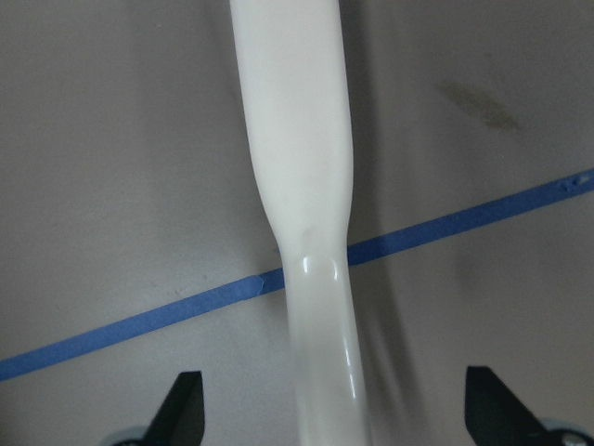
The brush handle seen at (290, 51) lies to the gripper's left.
